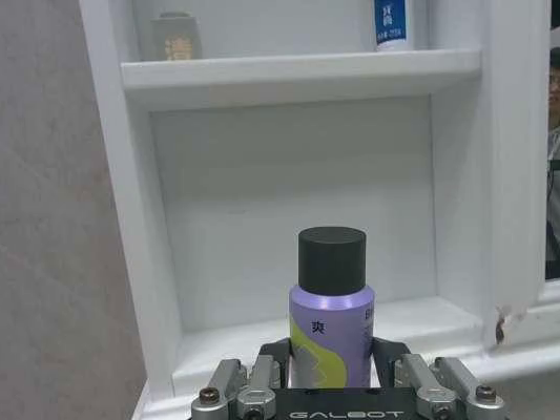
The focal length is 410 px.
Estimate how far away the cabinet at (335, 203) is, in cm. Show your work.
Physical size: about 32.0 cm
Opposite edges: (120, 224), (545, 184)
Apparent size = sqrt((545 - 120)^2 + (224 - 184)^2) = 427 px
Depth = focal length * physical size / apparent size = 410 * 32.0 / 427 = 30.7 cm
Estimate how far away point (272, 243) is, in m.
0.404
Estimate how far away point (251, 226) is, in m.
0.397
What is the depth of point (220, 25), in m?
0.349
